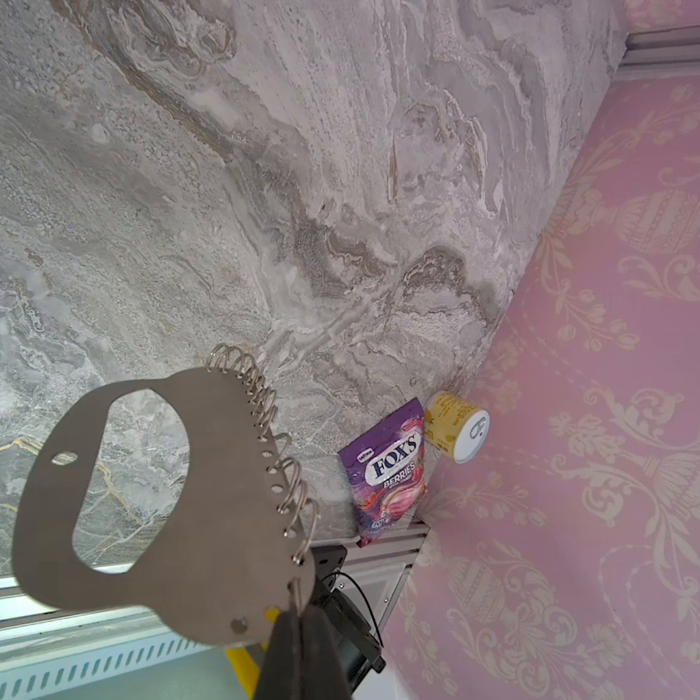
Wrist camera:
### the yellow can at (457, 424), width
91mm, roughly.

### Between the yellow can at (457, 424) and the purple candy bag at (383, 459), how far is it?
Just about 107mm.

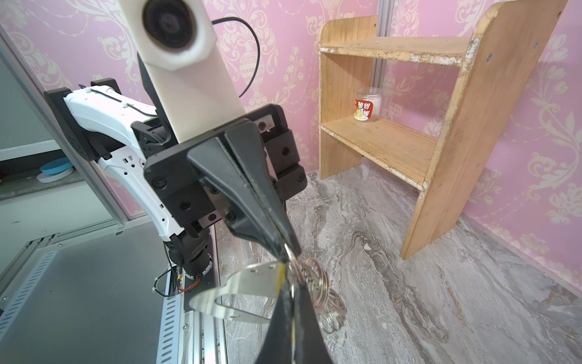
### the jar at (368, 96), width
84mm, roughly.

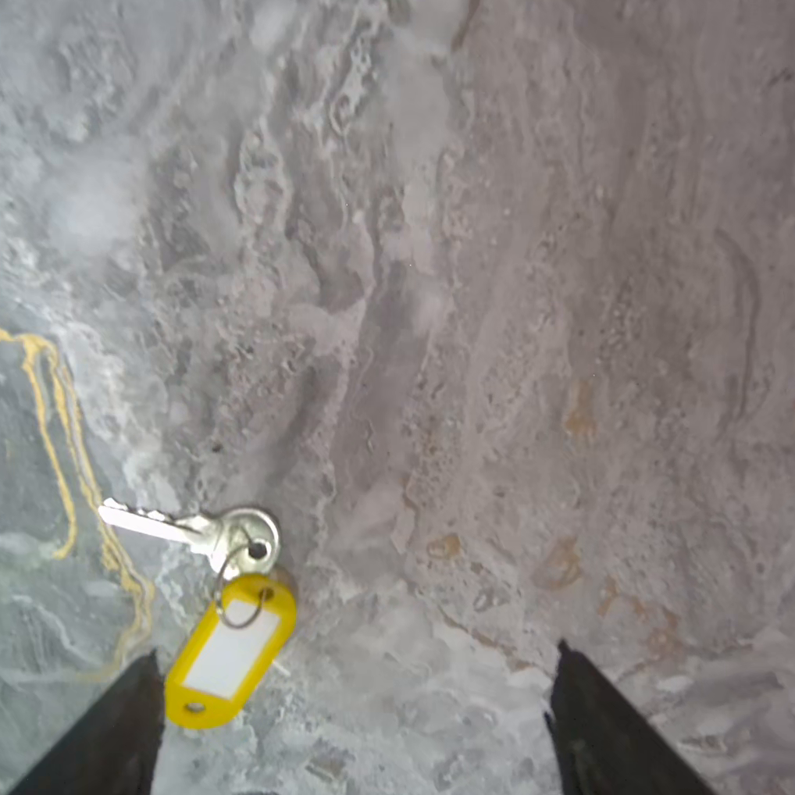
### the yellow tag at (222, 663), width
22mm, roughly.

